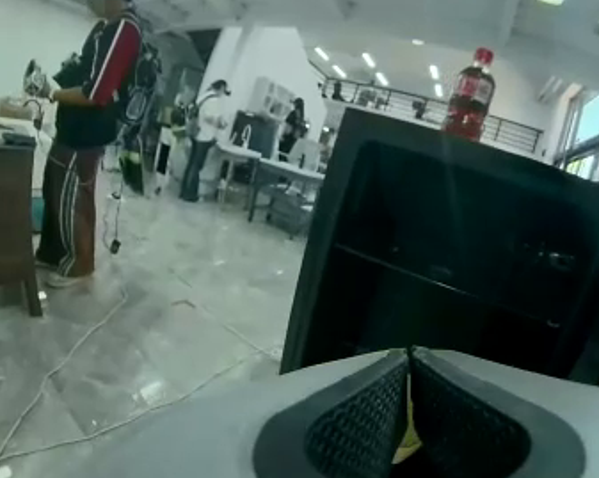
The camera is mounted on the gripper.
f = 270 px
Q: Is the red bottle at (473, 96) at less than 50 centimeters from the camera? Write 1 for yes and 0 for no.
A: 1
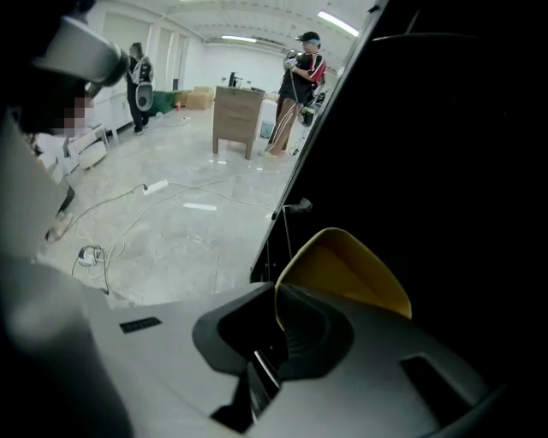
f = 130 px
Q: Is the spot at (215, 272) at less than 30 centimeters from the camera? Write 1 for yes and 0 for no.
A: 0
